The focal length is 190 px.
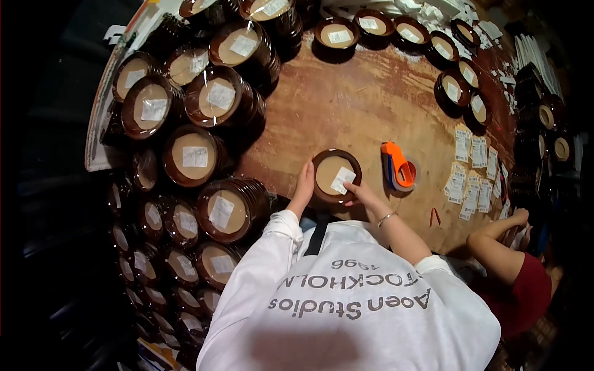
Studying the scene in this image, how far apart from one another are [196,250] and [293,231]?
27.0cm

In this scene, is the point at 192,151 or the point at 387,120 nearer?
the point at 192,151

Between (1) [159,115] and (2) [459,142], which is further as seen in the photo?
(2) [459,142]

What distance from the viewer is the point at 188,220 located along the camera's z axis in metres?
0.45

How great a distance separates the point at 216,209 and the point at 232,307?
269 millimetres

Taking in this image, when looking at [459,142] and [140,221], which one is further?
[459,142]

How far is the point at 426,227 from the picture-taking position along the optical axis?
22.98 inches

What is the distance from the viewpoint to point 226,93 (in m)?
0.37

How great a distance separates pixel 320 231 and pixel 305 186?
0.426 feet

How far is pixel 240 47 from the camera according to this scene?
0.36 metres

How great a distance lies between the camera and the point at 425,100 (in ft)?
1.74

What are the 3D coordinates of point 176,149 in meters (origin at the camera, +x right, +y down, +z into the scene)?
(-0.310, -0.091, 0.370)

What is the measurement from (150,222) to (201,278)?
26.5cm

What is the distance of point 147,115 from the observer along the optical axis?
289 mm

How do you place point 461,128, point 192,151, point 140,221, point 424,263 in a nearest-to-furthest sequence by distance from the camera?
point 424,263 < point 192,151 < point 140,221 < point 461,128

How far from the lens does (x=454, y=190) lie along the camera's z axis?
0.56m

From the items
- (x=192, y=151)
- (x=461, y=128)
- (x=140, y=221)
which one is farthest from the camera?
(x=461, y=128)

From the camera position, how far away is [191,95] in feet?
1.09

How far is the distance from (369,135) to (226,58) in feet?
1.56

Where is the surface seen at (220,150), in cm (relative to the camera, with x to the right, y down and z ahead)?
(-19.9, -8.6, 40.0)

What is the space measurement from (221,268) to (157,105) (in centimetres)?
43.4

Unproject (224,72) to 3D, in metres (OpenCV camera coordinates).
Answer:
(-0.182, -0.255, 0.337)

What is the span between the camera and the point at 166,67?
324 millimetres
